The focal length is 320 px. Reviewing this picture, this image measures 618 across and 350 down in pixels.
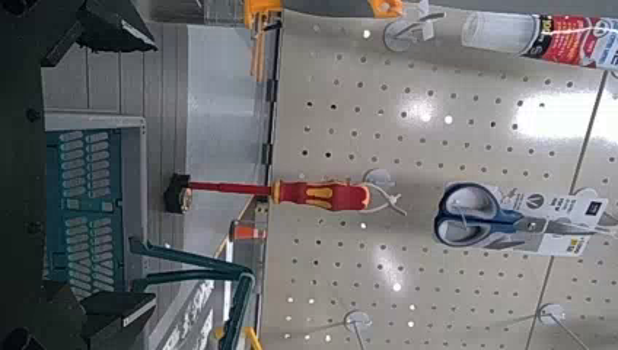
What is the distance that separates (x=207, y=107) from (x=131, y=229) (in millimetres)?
770

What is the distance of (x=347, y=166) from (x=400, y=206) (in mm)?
88

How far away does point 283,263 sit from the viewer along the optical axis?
0.422 metres

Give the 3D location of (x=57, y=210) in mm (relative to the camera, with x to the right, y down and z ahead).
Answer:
(-242, 31, 299)

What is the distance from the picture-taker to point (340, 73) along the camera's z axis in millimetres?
375

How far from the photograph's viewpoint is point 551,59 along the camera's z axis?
29.9 cm

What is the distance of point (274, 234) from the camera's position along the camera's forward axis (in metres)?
0.413

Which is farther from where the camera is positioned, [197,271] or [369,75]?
[369,75]

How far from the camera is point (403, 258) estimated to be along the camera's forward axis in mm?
428

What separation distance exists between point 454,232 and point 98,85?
0.519 m

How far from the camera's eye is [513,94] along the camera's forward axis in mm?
388

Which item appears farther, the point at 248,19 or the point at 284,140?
the point at 284,140

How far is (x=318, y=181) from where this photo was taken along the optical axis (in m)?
0.401

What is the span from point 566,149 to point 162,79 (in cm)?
72.9

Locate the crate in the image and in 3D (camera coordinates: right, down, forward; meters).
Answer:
(85,204), at (-0.216, 0.025, 0.300)

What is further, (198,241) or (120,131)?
(198,241)

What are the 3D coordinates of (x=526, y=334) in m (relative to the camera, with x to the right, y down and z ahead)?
(0.320, 0.231, 0.464)

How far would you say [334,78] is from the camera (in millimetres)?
376
